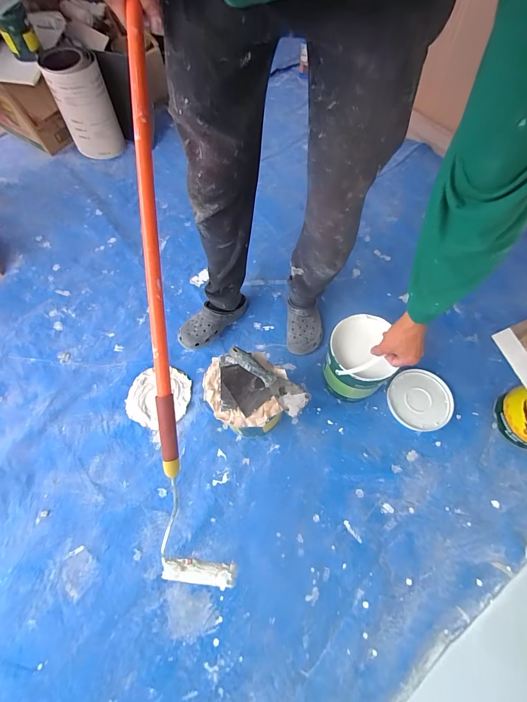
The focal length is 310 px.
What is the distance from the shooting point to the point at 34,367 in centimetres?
96.8

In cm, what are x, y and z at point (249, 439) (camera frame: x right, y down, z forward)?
(-3.8, 23.8, 85.3)

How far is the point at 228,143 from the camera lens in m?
0.540

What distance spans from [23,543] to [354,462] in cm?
85.0

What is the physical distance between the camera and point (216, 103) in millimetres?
475

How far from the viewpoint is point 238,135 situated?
0.532 meters

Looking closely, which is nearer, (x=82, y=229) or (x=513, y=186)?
(x=513, y=186)

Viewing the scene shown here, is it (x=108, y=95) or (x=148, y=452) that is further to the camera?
(x=108, y=95)

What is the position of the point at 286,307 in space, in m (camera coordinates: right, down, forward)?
(0.072, -0.139, 1.008)

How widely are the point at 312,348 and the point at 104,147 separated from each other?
3.904 feet

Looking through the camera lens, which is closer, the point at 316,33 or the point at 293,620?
the point at 316,33

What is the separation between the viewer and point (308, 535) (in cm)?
76.3

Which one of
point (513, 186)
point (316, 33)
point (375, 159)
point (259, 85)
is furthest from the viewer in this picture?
point (259, 85)

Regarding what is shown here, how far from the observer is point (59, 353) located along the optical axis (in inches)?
38.91

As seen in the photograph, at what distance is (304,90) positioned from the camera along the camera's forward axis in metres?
1.422

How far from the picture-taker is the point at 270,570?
2.411 feet

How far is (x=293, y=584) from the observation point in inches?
28.48

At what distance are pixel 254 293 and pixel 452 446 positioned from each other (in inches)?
28.24

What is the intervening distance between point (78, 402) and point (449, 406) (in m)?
1.044

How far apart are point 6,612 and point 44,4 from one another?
2.196m

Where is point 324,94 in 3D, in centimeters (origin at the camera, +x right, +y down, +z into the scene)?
(8.8, -37.0, 44.8)

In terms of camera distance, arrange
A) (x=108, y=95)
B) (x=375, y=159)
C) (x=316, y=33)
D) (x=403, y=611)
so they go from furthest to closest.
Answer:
(x=108, y=95), (x=403, y=611), (x=375, y=159), (x=316, y=33)

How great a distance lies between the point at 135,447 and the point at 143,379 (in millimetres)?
188
